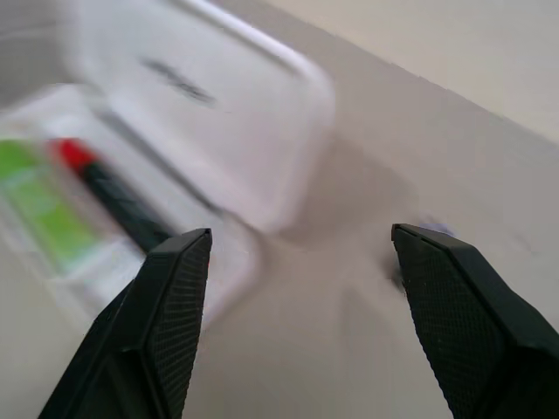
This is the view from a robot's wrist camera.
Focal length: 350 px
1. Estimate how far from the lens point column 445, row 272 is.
Approximately 0.073 m.
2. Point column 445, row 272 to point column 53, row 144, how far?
The distance is about 0.255 m.
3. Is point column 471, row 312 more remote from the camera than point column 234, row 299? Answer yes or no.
no
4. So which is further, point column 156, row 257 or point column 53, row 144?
Point column 53, row 144, by depth.
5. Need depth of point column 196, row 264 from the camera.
Roughly 0.086 m.
